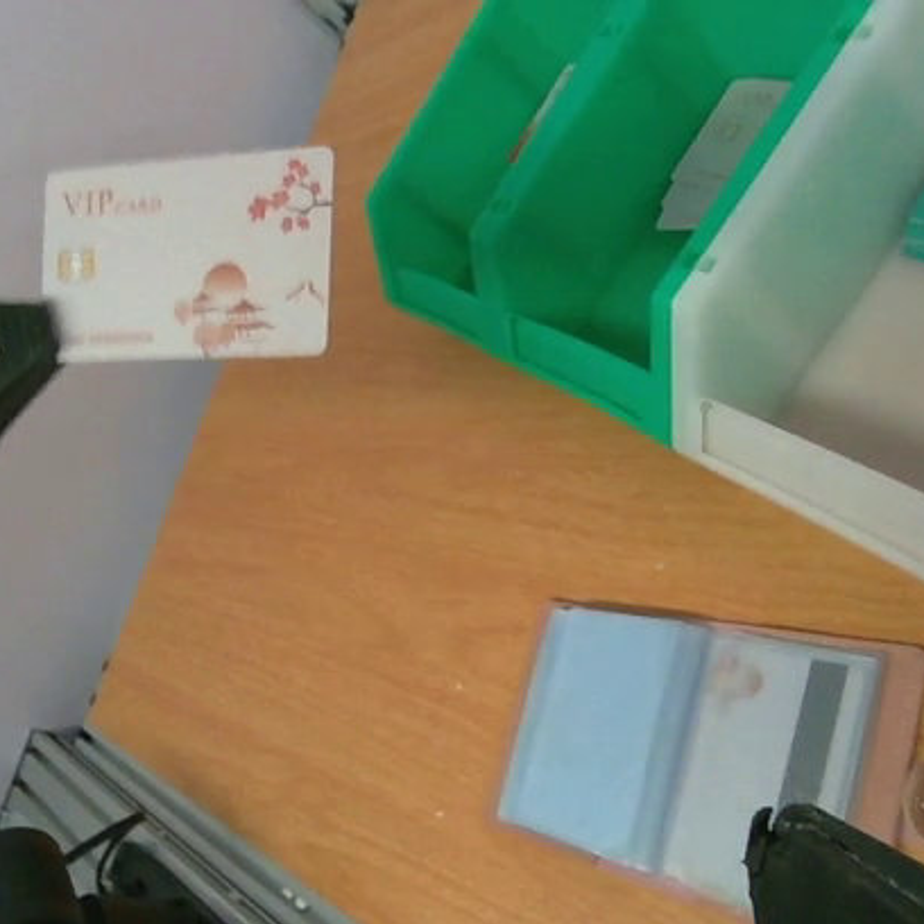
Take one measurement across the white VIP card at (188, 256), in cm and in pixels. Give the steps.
Physical size ≈ 5.3 cm
Opposite edges: (186, 160), (191, 357)
Size in the image = sqrt((191 - 186)^2 + (357 - 160)^2) = 197 px
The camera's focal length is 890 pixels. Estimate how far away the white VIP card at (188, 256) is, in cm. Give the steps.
Depth = focal length * physical size / size in the image = 890 * 5.3 / 197 = 23.9 cm
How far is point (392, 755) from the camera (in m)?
0.454
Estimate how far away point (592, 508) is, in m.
0.412
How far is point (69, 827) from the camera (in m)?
0.673
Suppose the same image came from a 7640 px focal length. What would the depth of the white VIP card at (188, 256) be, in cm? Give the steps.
Depth = focal length * physical size / size in the image = 7640 * 5.3 / 197 = 205.5 cm
